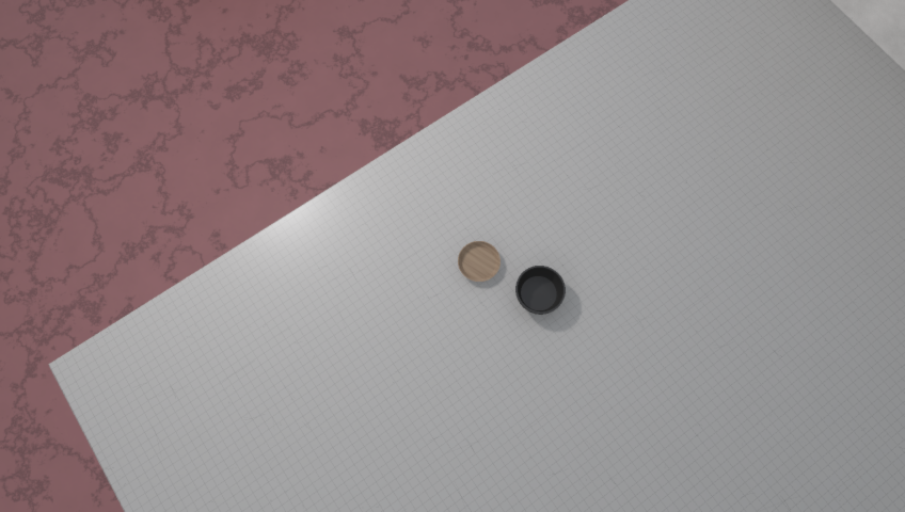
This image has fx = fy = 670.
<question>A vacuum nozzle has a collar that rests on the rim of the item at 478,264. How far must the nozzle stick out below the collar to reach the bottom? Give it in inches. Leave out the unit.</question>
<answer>0.3</answer>
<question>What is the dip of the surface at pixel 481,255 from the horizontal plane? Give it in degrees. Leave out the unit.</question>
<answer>0</answer>
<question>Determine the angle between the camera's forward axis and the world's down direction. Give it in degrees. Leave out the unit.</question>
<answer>18</answer>
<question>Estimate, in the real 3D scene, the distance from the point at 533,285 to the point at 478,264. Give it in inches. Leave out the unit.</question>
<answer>2.9</answer>
